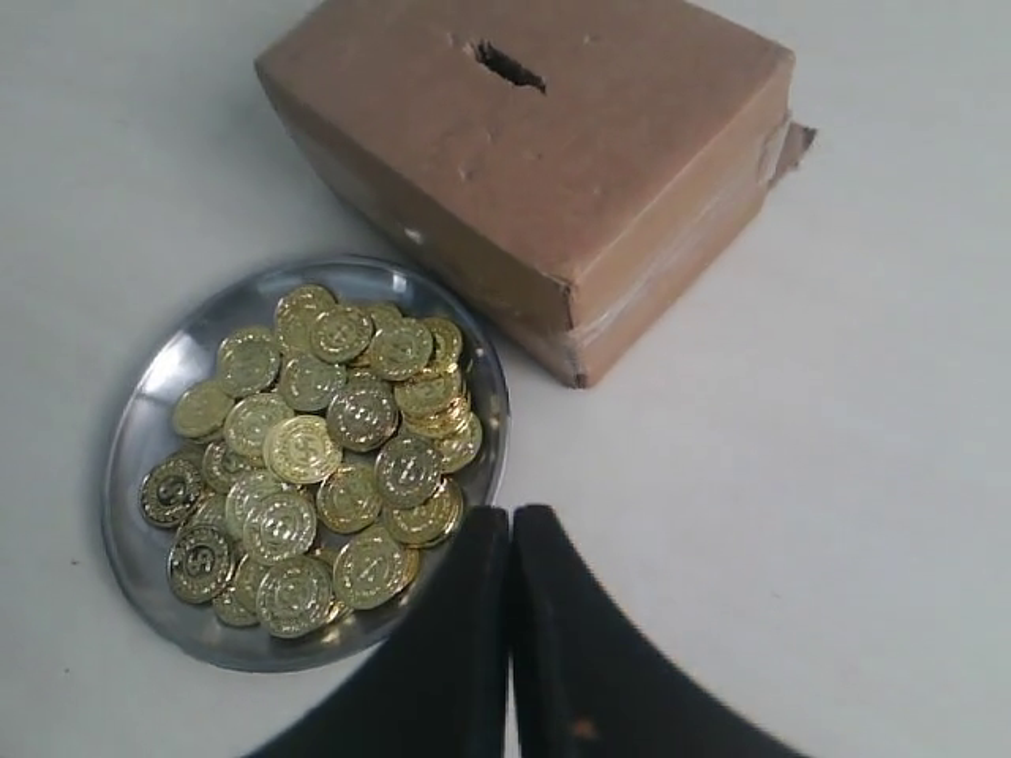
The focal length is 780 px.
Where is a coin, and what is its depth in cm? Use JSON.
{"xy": [201, 567], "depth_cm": 35.9}
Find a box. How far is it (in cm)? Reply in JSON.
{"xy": [566, 153], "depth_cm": 29.5}
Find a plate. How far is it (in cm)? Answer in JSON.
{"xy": [146, 438], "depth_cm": 39.6}
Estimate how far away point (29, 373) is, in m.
0.439
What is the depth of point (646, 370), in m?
0.364
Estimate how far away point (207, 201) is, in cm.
47.2
